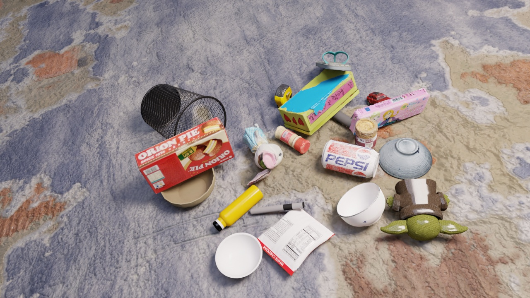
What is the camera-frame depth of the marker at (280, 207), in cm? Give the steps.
Edges: (249, 211), (304, 205)
Actual span across the view: about 14.0 cm
Span in pixels = sqrt((304 - 249)^2 + (211 - 205)^2) = 55 px
Focal length: about 380 px
Distance from the camera = focal length * actual span / span in pixels = 380 * 14.0 / 55 = 96.7 cm
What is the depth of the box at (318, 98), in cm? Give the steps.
Edges: (286, 127), (352, 73)
Actual span across the view: about 25.4 cm
Span in pixels = sqrt((352 - 286)^2 + (127 - 73)^2) = 85 px
Distance from the camera = focal length * actual span / span in pixels = 380 * 25.4 / 85 = 113.6 cm
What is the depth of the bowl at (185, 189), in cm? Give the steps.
Edges: (164, 198), (214, 175)
Actual span across the view: about 15.3 cm
Span in pixels = sqrt((214 - 164)^2 + (198 - 175)^2) = 55 px
Distance from the camera = focal length * actual span / span in pixels = 380 * 15.3 / 55 = 105.7 cm
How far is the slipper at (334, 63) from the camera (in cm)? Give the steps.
Edges: (315, 63), (351, 67)
Actual span across the view: about 10.9 cm
Span in pixels = sqrt((351 - 315)^2 + (67 - 63)^2) = 36 px
Distance from the camera = focal length * actual span / span in pixels = 380 * 10.9 / 36 = 115.1 cm
